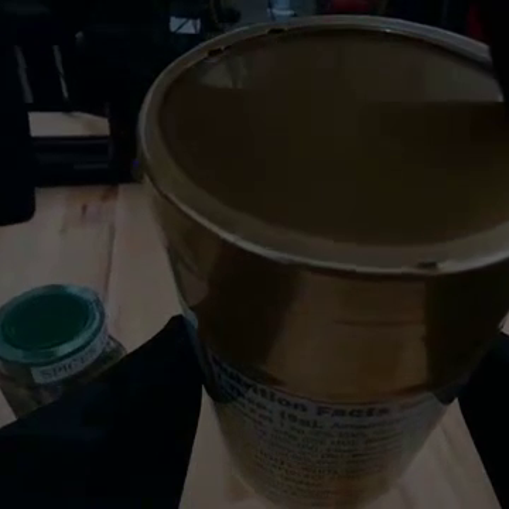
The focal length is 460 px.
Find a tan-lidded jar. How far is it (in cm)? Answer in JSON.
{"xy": [359, 255], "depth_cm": 4.7}
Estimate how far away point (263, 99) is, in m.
0.07
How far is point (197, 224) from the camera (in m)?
0.05
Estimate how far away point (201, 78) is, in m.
0.07
